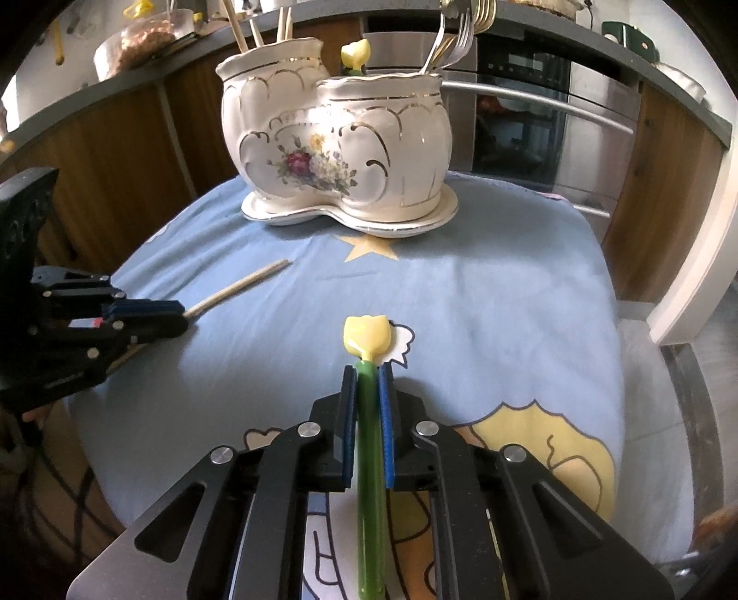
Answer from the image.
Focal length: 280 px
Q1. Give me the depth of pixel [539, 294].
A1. 15.5 cm

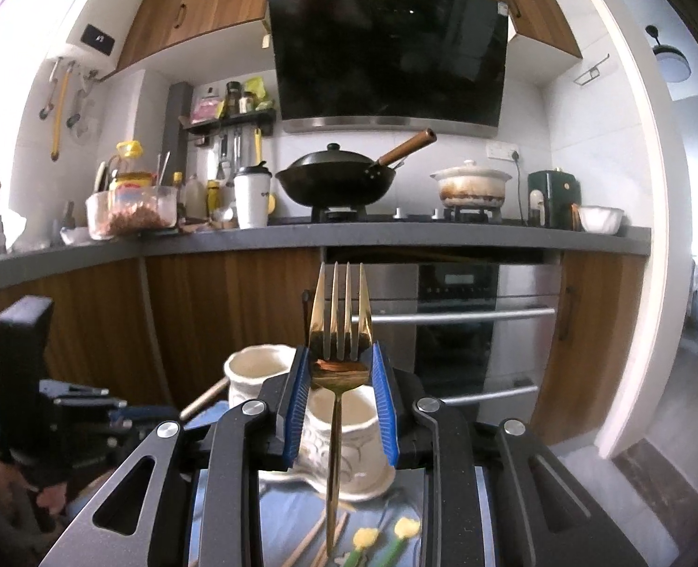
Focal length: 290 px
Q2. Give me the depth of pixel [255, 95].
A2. 93.6 cm

